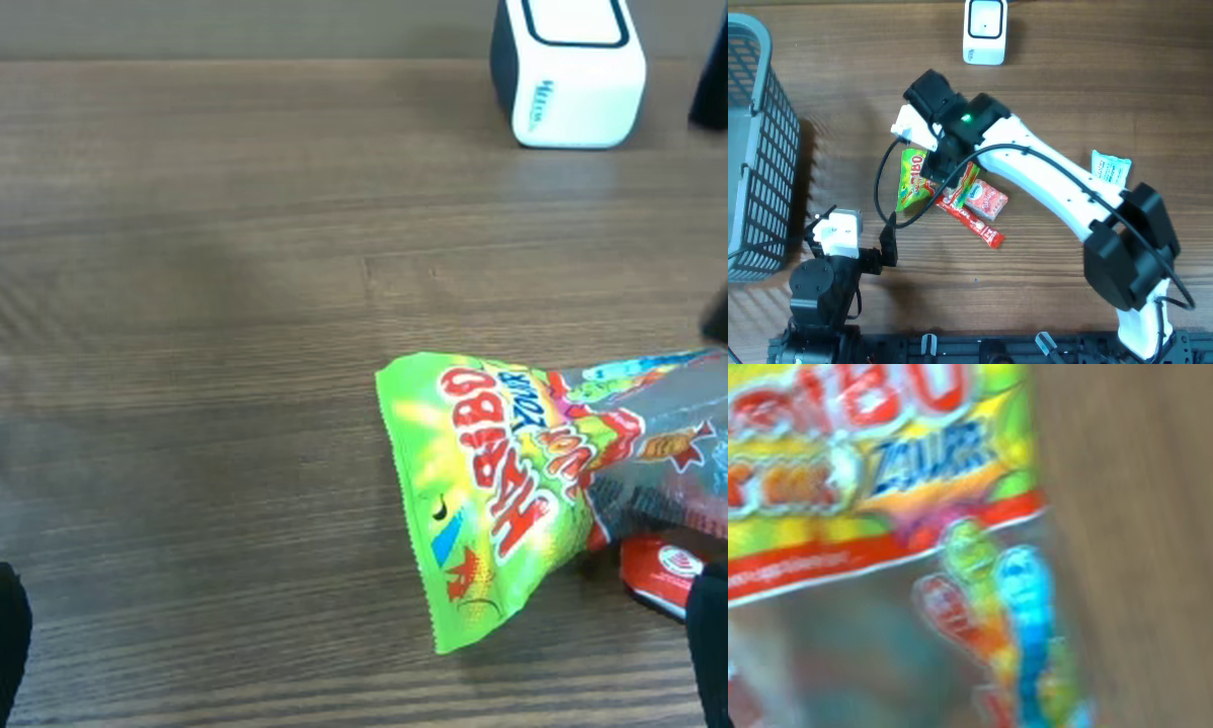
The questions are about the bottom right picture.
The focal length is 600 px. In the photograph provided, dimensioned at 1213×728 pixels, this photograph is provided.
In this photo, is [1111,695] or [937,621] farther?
[1111,695]

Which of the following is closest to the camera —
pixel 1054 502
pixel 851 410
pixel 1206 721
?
pixel 851 410

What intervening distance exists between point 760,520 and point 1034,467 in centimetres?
8.7

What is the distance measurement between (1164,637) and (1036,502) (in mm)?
72

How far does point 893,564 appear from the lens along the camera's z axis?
7.22 inches

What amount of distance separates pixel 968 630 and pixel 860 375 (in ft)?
0.277

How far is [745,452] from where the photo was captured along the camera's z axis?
167mm

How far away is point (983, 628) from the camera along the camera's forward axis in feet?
0.634

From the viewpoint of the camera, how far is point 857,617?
0.184m

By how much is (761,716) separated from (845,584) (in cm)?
4.5

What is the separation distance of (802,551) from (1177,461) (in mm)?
129

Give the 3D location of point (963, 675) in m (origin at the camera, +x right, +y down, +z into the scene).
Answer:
(-0.002, 0.042, 0.195)

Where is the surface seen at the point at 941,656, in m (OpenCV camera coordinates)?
(-0.009, 0.035, 0.192)

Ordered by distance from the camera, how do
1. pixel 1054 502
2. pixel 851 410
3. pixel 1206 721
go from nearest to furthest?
pixel 851 410
pixel 1054 502
pixel 1206 721

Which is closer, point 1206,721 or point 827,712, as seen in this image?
point 827,712

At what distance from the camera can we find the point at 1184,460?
0.671ft

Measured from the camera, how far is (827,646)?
0.183 metres

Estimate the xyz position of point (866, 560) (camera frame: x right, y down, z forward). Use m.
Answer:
(-0.031, 0.004, 0.181)

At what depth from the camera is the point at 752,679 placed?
179 mm

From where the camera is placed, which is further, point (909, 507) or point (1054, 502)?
point (1054, 502)

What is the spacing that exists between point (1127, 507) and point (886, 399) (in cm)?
9.1

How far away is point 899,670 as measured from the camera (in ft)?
0.621

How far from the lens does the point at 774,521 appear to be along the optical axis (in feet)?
0.568
